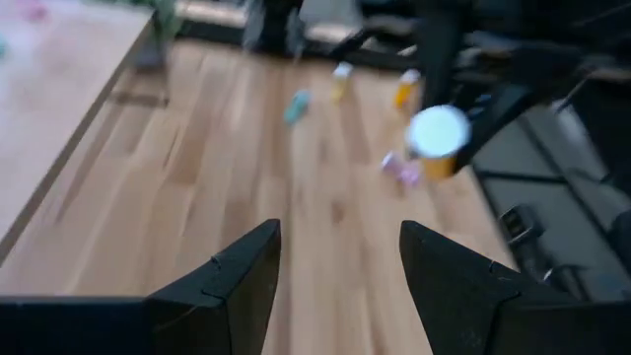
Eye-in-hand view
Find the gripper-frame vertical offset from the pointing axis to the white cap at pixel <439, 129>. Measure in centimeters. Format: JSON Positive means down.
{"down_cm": -2.2}
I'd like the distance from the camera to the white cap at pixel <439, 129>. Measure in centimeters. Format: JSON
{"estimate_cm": 17.3}
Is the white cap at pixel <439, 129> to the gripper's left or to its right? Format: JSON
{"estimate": "right"}
